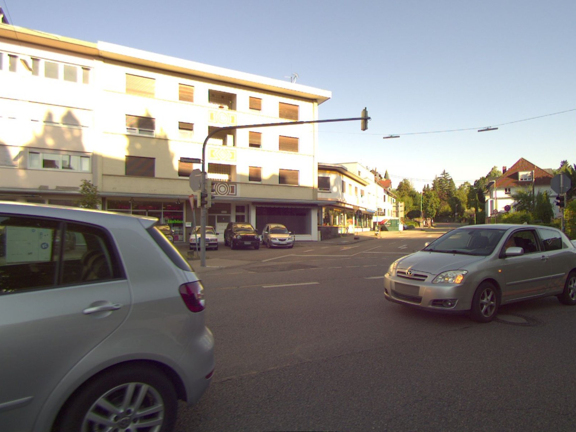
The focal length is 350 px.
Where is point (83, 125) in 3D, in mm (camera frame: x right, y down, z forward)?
(-13456, -5738, 24153)

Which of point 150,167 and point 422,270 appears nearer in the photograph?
point 422,270

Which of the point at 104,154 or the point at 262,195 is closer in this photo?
the point at 104,154

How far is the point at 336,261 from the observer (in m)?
13.8

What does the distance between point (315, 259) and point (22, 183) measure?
762 inches

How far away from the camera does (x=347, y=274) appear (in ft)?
33.2

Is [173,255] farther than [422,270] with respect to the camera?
No

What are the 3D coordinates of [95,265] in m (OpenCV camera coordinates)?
(-1.61, 0.40, 3.05)

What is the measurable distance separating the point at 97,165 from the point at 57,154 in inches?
89.3

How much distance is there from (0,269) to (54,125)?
80.5 feet

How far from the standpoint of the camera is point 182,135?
30934 millimetres

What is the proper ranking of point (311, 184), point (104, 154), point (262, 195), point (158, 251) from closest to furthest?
point (158, 251) < point (104, 154) < point (262, 195) < point (311, 184)

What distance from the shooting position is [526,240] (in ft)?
22.7

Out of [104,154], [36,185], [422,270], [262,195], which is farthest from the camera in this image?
[262,195]

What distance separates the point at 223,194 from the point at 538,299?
74.1ft

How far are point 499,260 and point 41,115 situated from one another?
2673 cm

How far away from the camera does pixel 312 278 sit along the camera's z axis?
9485 millimetres

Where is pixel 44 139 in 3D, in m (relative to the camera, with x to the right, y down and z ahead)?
(-15.26, -4.62, 23.07)

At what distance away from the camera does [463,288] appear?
4.99 metres

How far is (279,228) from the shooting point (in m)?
26.1

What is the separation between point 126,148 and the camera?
82.5 ft

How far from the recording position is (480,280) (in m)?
5.30

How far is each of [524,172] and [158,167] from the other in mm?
75218
